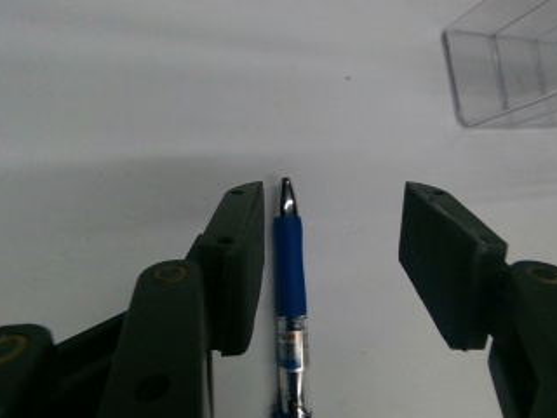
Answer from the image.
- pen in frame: Yes
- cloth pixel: No cloth in view
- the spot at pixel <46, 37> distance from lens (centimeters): 13.8
